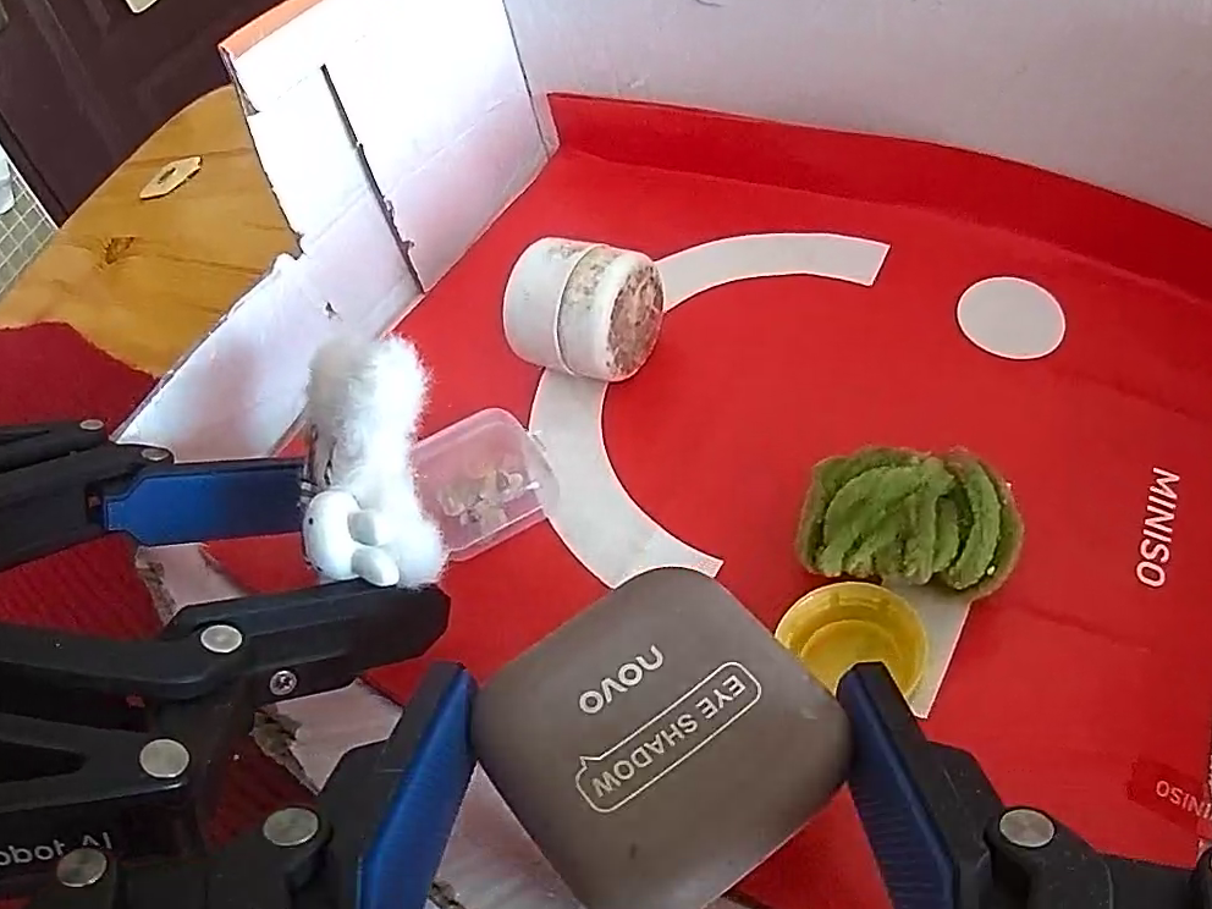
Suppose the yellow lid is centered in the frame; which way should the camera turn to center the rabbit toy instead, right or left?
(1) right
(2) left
(2)
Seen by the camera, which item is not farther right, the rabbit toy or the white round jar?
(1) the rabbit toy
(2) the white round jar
(1)
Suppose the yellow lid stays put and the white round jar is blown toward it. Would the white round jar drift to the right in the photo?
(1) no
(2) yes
(2)
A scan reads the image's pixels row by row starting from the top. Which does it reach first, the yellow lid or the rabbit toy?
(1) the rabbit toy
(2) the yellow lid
(1)
